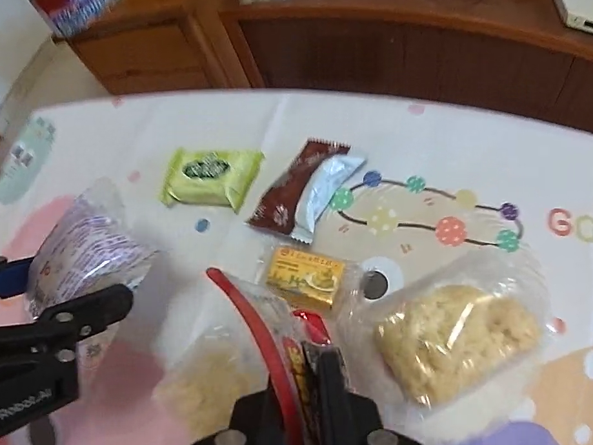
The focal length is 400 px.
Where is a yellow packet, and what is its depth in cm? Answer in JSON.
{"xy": [308, 278], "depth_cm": 22.4}
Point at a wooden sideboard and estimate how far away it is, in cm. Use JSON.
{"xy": [431, 48], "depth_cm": 80.3}
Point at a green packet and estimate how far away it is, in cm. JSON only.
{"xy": [211, 174], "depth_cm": 26.7}
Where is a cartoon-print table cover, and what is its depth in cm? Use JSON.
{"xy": [560, 307], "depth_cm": 20.4}
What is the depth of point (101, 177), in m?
0.315
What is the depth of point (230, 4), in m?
0.846
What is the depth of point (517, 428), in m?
0.187
